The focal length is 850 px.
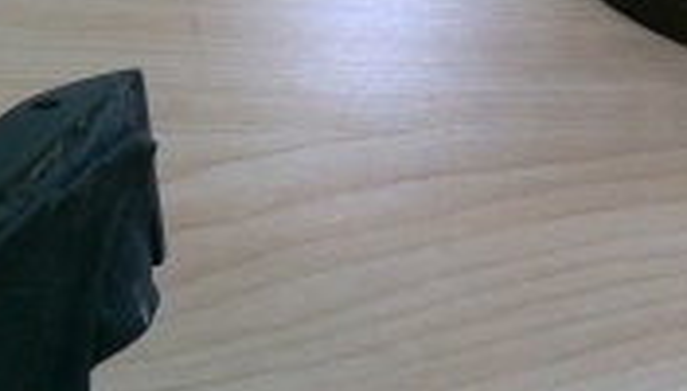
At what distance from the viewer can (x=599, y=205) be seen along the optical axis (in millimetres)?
180

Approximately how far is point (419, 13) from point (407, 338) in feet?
0.33

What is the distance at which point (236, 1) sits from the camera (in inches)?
8.31

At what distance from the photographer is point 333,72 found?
19.8 cm

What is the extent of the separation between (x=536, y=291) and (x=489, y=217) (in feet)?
0.06

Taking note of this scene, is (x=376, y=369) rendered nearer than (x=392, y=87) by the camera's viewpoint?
Yes

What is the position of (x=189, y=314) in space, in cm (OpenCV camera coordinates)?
(-2.5, 1.9, 14.9)

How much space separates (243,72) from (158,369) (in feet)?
0.25

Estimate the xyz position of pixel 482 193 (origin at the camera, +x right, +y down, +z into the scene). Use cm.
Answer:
(3.0, 0.0, 17.8)

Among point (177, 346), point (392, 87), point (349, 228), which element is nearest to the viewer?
point (177, 346)

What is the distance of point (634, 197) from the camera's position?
0.603 ft

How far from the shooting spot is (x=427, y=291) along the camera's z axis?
0.520 ft

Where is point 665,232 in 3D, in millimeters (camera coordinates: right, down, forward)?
(70, 8, 177)

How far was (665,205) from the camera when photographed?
0.600ft

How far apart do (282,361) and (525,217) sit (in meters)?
0.06

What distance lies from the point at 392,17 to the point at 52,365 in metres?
0.16

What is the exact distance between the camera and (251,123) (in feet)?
0.60

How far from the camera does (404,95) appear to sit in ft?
0.64

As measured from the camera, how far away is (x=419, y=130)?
7.41 inches

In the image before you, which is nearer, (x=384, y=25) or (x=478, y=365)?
(x=478, y=365)

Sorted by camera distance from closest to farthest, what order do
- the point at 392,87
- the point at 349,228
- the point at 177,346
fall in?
1. the point at 177,346
2. the point at 349,228
3. the point at 392,87

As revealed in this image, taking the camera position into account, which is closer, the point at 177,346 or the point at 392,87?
the point at 177,346
